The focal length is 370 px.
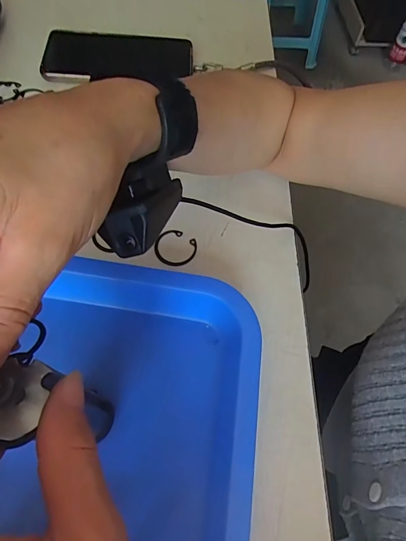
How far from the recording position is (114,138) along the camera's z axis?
0.144 m

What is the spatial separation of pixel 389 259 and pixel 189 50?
941mm

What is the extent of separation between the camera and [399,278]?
1143 mm

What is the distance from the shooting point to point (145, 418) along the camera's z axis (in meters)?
0.267

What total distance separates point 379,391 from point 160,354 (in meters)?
0.153

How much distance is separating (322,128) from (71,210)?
229mm

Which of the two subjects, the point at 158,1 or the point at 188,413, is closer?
the point at 188,413

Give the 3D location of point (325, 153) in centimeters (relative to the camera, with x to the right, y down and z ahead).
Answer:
(9.7, -9.3, 29.6)

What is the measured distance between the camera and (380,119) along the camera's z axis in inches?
10.29

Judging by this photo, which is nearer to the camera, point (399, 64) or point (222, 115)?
point (222, 115)

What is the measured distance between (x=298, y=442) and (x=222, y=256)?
0.511ft

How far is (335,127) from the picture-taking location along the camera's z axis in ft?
0.927

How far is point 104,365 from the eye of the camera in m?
0.275

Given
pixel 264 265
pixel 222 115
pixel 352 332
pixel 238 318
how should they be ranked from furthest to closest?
pixel 352 332 → pixel 264 265 → pixel 238 318 → pixel 222 115

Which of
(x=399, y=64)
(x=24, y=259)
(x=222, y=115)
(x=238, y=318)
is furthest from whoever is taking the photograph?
(x=399, y=64)

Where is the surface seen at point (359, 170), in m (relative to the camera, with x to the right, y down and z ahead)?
(0.119, -0.076, 0.283)

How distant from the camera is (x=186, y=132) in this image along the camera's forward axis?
197 millimetres

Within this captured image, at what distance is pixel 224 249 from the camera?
32.8cm

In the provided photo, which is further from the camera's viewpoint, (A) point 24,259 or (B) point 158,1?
(B) point 158,1

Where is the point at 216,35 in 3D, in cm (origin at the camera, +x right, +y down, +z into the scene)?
(1.8, -29.9, 47.2)

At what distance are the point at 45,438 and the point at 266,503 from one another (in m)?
0.173

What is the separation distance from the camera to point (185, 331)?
28.9cm

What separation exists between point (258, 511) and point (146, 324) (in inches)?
5.79
